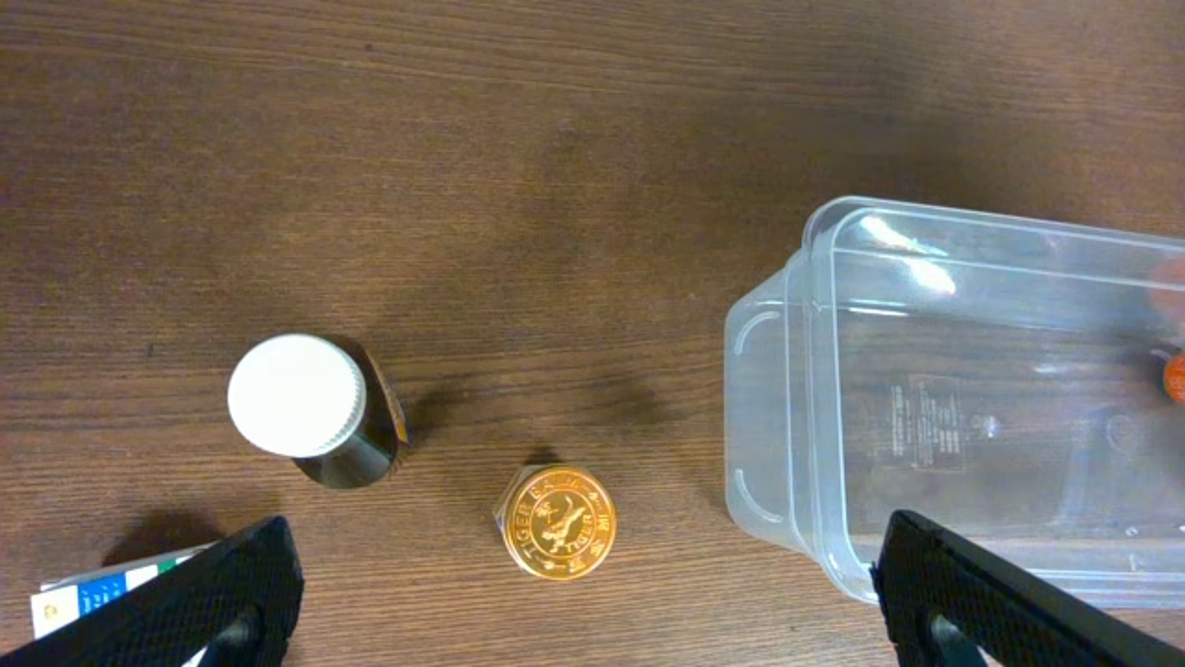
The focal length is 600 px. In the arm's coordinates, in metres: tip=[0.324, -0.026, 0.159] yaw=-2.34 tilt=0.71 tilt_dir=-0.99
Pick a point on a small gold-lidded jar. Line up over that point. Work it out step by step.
Small gold-lidded jar: pixel (554, 519)
Spot straight below the gripper: (525, 511)
Offset right in the image ≈ 0.011 m
Offset up in the image ≈ -0.004 m
Image right, in the arm's axes = (cos(yaw), sin(yaw)) = (cos(-2.34), sin(-2.34)) = (-0.696, -0.718)
Image up, in the arm's axes = (-sin(yaw), cos(yaw)) = (0.718, -0.696)
Move = offset right × image right + offset up × image up = 0.011 × (-0.696, -0.718) + (-0.004) × (0.718, -0.696) = (-0.011, -0.005) m
New position = tip + move = (0.324, -0.026) + (-0.011, -0.005) = (0.313, -0.031) m
Distance to move = √((-0.011)² + (-0.005)²) = 0.012 m
Lined up to begin with (within 0.02 m)? 0.012 < 0.02, so yes
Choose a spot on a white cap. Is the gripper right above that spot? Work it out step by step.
White cap: pixel (302, 402)
Spot straight below the gripper: (525, 511)
Offset right in the image ≈ -0.060 m
Offset up in the image ≈ 0.028 m
Image right, in the arm's axes = (cos(yaw), sin(yaw)) = (cos(-2.34), sin(-2.34)) = (-0.696, -0.718)
Image up, in the arm's axes = (-sin(yaw), cos(yaw)) = (0.718, -0.696)
Move = offset right × image right + offset up × image up = -0.060 × (-0.696, -0.718) + 0.028 × (0.718, -0.696) = (0.062, 0.024) m
New position = tip + move = (0.324, -0.026) + (0.062, 0.024) = (0.386, -0.002) m
Distance to move = √(0.062² + 0.024²) = 0.066 m
Lined up (within 0.02 m)? 0.066 ≥ 0.02, so no
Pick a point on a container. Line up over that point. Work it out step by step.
Container: pixel (963, 427)
Spot straight below the gripper: (525, 511)
Offset right in the image ≈ 0.231 m
Offset up in the image ≈ 0.039 m
Image right, in the arm's axes = (cos(yaw), sin(yaw)) = (cos(-2.34), sin(-2.34)) = (-0.696, -0.718)
Image up, in the arm's axes = (-sin(yaw), cos(yaw)) = (0.718, -0.696)
Move = offset right × image right + offset up × image up = 0.231 × (-0.696, -0.718) + 0.039 × (0.718, -0.696) = (-0.133, -0.193) m
New position = tip + move = (0.324, -0.026) + (-0.133, -0.193) = (0.191, -0.219) m
Distance to move = √((-0.133)² + (-0.193)²) = 0.234 m
Lined up to begin with (within 0.02 m)? 0.234 ≥ 0.02, so no
